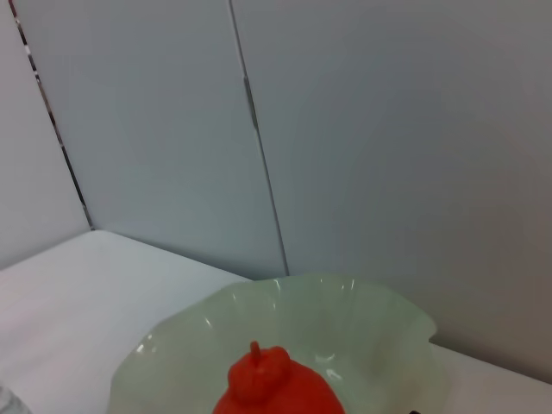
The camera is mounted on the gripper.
How much distance separates the camera from the pale-green fruit plate at [372, 318]? 39.4 cm
Between point [480, 216] and point [26, 104], how much farther out is the latter? 34.8 cm
Next: point [324, 333] or the orange at [272, 387], which is closer to the camera? The orange at [272, 387]
Find the distance between point [467, 37] and the camera. 31.9 cm
